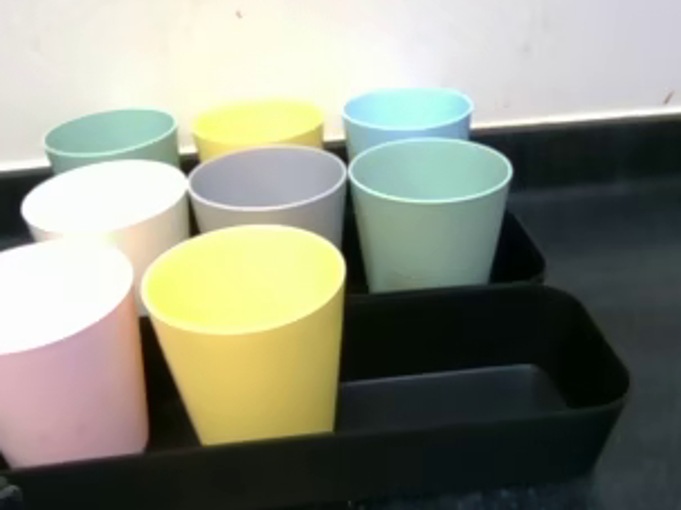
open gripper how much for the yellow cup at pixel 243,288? about 66 millimetres
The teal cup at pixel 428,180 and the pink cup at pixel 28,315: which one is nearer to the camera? the pink cup
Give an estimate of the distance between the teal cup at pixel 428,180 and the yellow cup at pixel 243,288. about 148 millimetres
